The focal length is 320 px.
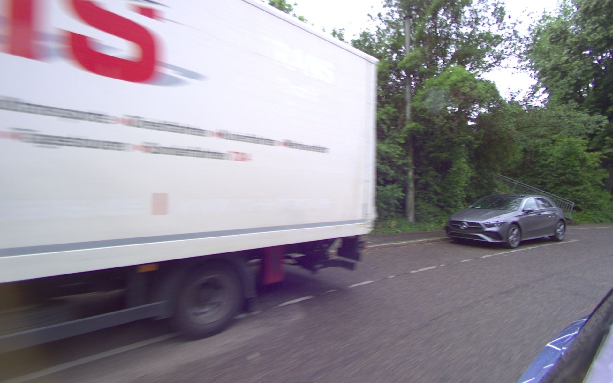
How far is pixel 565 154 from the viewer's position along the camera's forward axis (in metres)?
17.8

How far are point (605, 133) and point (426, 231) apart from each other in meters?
16.0

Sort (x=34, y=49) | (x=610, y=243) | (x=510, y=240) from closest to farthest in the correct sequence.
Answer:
(x=34, y=49)
(x=510, y=240)
(x=610, y=243)

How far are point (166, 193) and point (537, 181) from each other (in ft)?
76.3

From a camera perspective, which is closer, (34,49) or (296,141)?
(34,49)

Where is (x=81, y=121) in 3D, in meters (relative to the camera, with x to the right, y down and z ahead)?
(-1.60, -0.46, 2.29)

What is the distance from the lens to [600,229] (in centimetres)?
1288

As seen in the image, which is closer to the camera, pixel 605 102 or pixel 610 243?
pixel 610 243

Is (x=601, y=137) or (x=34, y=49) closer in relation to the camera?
(x=34, y=49)

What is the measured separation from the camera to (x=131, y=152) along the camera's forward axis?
2518 millimetres

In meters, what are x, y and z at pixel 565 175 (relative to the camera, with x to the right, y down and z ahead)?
(15.10, -0.71, 18.22)

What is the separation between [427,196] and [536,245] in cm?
484

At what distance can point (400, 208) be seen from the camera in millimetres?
14209

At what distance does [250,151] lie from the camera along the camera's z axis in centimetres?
327

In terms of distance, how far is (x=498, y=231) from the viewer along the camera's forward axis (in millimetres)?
8390

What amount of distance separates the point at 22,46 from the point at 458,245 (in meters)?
9.37

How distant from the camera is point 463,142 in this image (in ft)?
40.8

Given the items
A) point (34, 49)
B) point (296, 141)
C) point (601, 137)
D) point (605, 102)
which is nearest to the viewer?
point (34, 49)

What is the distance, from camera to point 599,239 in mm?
9889

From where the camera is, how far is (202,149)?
9.34ft

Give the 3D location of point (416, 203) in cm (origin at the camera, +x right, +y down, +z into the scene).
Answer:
(463, 61, 1291)

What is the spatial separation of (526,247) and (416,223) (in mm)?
4325

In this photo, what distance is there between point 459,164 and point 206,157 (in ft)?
38.7
